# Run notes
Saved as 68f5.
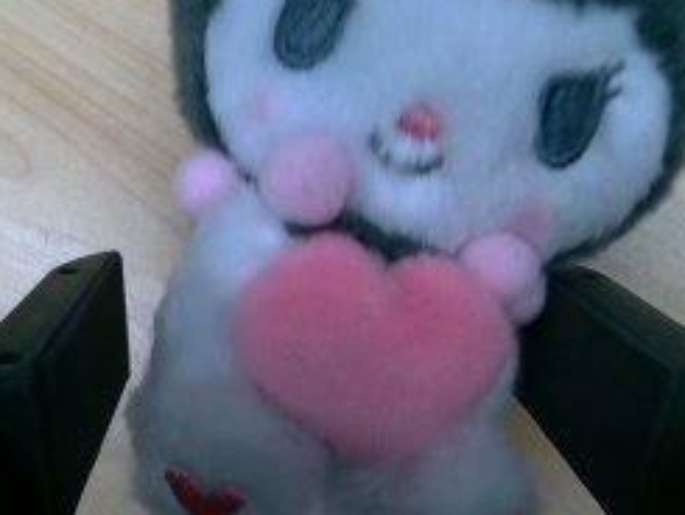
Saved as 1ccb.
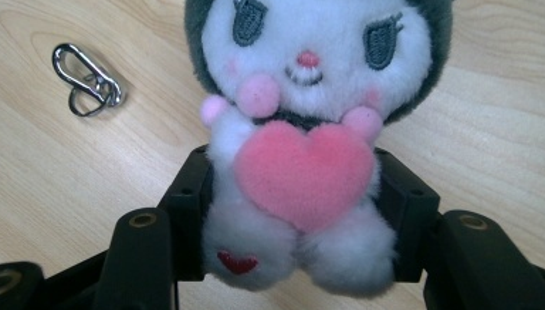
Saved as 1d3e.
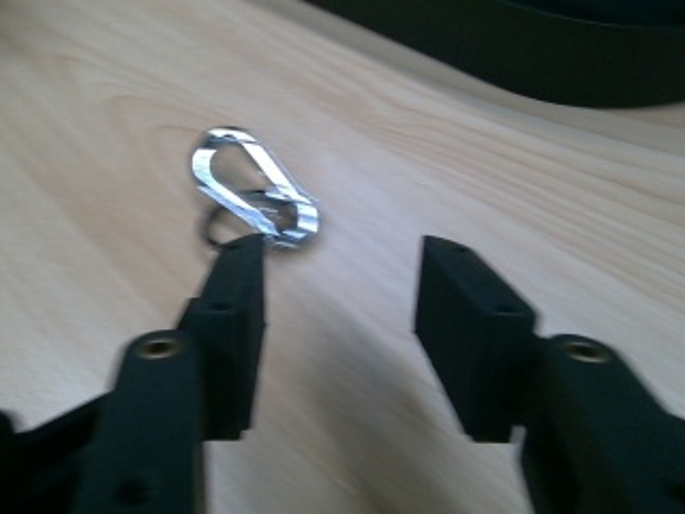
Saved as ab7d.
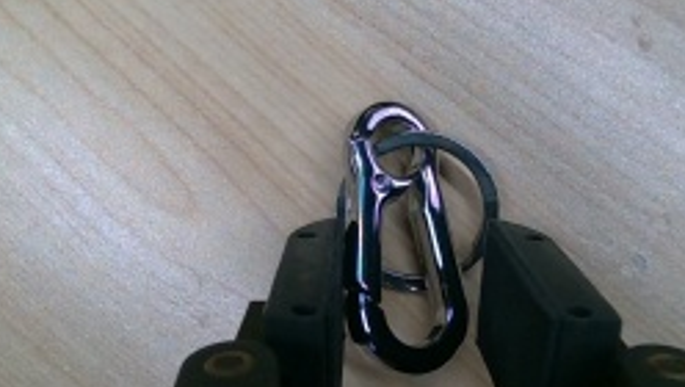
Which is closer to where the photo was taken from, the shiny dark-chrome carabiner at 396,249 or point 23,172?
the shiny dark-chrome carabiner at 396,249
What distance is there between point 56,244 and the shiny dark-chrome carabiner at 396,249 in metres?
0.069 metres
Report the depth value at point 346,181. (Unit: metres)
0.112 metres
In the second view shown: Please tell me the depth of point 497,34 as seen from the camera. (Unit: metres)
0.168 metres
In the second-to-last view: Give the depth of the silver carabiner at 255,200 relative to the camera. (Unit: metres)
0.145 metres
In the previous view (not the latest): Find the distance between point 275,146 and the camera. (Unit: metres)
0.164 metres
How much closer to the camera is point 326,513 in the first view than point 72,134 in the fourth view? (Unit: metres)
0.060 metres
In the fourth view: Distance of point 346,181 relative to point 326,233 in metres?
0.022 metres
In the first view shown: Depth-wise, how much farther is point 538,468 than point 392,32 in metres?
0.049 metres
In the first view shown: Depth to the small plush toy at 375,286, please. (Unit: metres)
0.066 metres
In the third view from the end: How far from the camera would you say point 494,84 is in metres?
0.167 metres
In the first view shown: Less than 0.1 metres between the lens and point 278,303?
yes
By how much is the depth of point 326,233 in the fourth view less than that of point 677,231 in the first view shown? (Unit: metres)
0.023 metres
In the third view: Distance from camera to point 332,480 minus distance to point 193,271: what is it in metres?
-0.031 metres
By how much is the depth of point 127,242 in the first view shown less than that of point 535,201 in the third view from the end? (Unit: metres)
0.044 metres
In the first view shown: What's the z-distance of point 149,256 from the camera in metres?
0.118 metres
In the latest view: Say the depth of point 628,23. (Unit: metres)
0.115 metres
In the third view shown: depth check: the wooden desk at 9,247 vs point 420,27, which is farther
point 420,27
